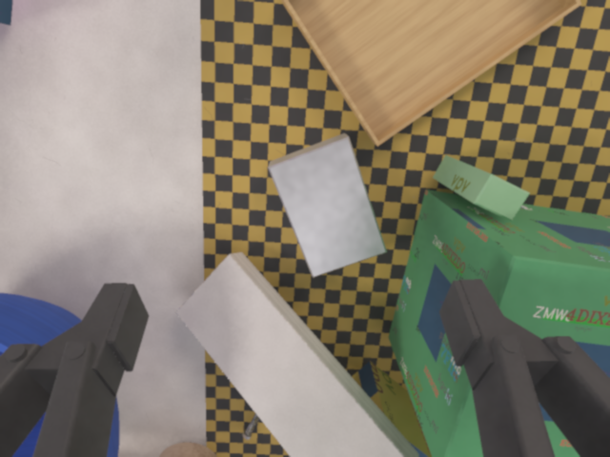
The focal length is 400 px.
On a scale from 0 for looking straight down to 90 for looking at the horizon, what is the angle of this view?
19°

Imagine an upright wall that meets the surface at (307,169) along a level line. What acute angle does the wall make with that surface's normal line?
0°

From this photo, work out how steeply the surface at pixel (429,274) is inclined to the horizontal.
90°

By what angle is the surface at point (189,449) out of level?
90°

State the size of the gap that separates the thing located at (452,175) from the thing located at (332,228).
1.5 in

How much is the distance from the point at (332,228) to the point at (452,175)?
2.5 in

